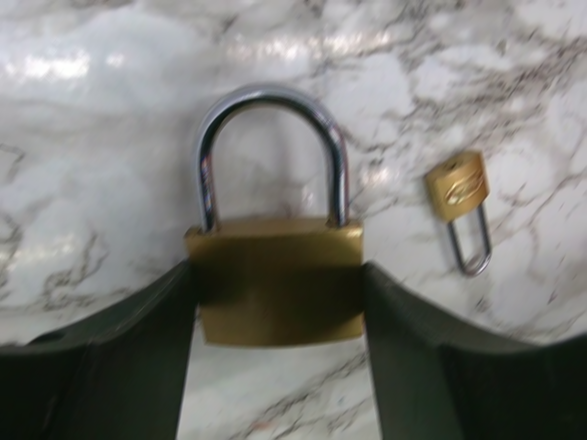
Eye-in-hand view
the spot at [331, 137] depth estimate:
0.124 meters
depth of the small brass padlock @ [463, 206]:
0.180 meters
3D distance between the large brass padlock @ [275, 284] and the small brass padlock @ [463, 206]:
0.107 meters
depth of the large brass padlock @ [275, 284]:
0.136 meters
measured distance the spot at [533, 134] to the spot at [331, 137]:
0.142 meters
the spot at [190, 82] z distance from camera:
0.130 meters
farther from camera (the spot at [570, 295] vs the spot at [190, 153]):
the spot at [570, 295]
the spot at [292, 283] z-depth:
0.136 meters
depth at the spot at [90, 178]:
0.128 meters
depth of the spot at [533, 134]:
0.198 meters
